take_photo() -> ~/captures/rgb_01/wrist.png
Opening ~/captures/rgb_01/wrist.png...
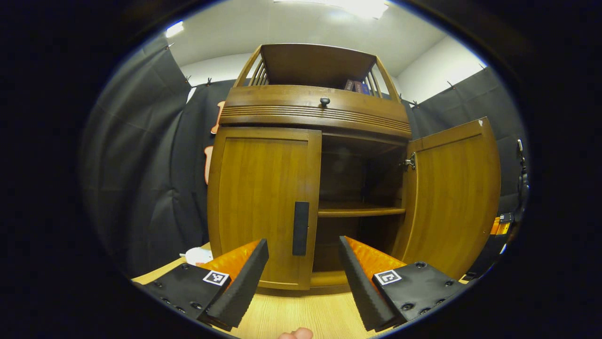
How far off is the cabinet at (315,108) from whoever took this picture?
approx. 36.3 cm
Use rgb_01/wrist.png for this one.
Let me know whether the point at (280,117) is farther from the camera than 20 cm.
yes
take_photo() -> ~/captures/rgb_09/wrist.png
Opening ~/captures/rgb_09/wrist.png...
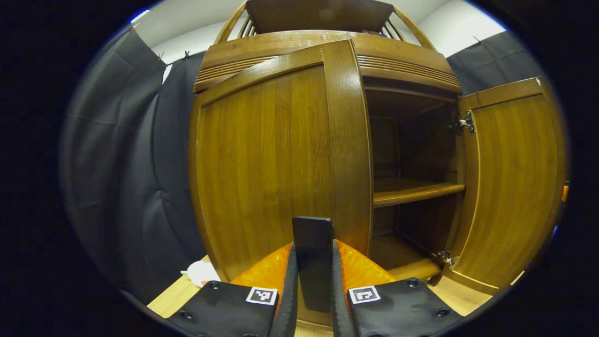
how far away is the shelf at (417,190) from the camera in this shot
approx. 29.0 cm
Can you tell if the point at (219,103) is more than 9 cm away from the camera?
yes
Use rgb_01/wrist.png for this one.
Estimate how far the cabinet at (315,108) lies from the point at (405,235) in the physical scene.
approx. 47.9 cm
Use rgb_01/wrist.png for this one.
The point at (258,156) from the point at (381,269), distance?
approx. 34.2 cm
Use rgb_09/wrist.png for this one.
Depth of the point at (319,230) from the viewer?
approx. 11.3 cm
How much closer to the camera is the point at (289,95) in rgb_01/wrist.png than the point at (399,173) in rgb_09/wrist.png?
21.8 cm
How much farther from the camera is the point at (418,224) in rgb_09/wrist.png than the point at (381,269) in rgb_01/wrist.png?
37.3 cm
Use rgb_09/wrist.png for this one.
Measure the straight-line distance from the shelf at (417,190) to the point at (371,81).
approx. 25.9 cm
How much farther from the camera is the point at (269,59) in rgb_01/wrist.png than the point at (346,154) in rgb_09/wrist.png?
43.1 cm
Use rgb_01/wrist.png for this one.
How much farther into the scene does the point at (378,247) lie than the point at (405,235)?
approx. 14.4 cm
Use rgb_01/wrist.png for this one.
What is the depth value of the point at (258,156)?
approx. 35.1 cm
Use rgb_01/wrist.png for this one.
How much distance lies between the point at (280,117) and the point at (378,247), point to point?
approx. 61.8 cm
